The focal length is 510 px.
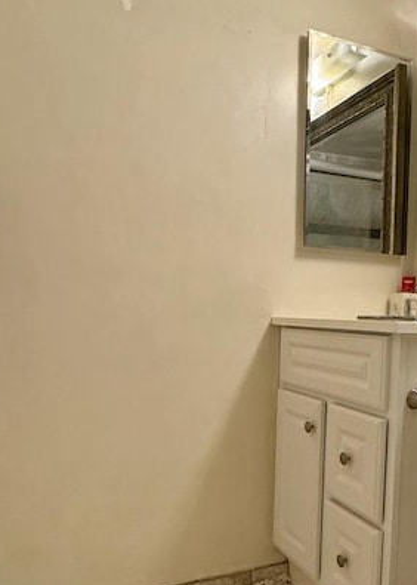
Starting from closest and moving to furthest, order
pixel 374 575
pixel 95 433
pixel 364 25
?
pixel 374 575 → pixel 95 433 → pixel 364 25

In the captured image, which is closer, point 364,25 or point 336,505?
point 336,505

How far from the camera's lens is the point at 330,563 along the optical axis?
1217 mm

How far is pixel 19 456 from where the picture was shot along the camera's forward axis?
54.5 inches

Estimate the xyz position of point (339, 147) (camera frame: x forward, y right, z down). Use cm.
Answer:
(166, 44, -46)

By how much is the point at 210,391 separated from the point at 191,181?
613 millimetres

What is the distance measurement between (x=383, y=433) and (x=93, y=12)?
1.29 meters

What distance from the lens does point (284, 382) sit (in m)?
1.52

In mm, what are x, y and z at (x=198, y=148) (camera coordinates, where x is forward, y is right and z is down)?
(1536, -7, -400)

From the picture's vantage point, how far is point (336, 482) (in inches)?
47.7

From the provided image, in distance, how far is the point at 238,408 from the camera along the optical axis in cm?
156

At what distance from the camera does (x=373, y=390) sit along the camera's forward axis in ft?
3.57

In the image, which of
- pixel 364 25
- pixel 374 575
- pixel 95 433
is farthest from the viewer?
pixel 364 25

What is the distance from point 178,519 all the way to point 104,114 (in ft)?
3.76

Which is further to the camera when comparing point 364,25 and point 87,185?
point 364,25

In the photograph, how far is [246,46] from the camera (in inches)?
62.5

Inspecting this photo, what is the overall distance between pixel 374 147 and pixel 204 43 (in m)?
0.62

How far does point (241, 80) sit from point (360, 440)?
109 centimetres

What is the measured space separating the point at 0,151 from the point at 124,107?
0.33 m

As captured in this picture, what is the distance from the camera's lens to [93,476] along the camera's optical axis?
4.70 feet

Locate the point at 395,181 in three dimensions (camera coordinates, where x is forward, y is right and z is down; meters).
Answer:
(1.72, 0.66, -0.38)

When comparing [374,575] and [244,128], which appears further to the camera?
[244,128]

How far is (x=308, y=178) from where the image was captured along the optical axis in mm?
1627
